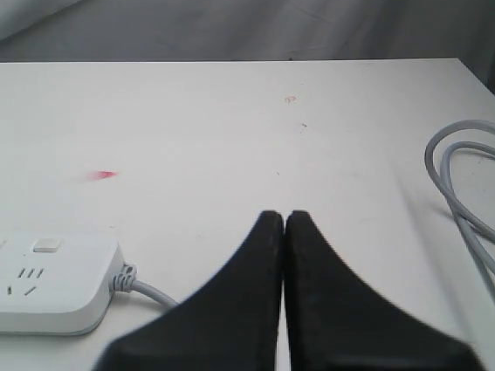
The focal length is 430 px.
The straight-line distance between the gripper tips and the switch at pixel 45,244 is 26.3 cm.
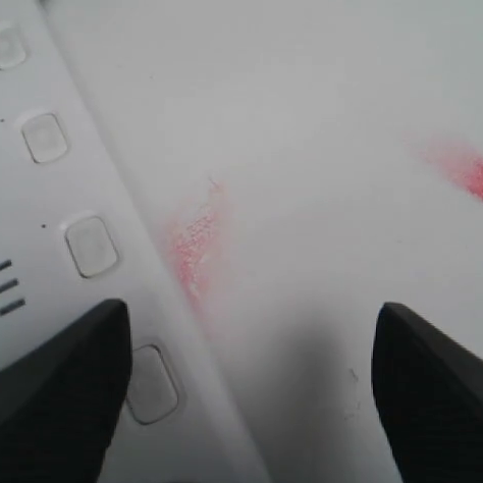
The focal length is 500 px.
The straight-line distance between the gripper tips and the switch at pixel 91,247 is 5.7 cm.
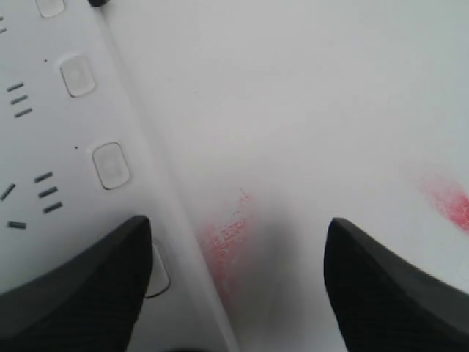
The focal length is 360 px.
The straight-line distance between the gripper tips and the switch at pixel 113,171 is 6.0 cm.
